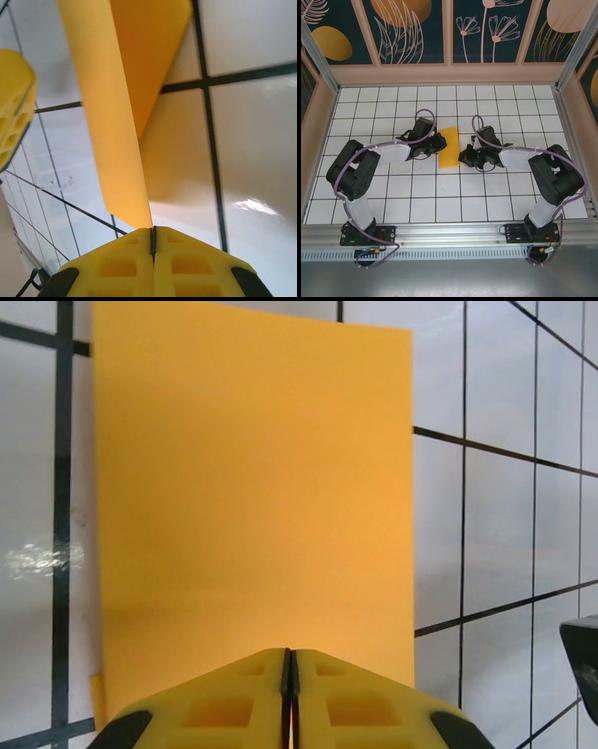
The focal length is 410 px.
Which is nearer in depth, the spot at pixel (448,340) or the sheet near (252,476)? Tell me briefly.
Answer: The sheet near (252,476), by the look of it.
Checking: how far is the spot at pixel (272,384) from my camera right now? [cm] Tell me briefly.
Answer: It's about 14.0 centimeters away.
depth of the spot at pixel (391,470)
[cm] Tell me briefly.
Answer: Looks like 17.2 centimeters.
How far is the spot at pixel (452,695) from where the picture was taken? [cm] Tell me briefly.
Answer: The depth is 22.6 centimeters.
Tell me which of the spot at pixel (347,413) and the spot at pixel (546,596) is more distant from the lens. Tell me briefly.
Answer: Farther: the spot at pixel (546,596)
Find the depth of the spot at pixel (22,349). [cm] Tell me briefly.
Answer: The camera is 9.5 centimeters from the spot at pixel (22,349).
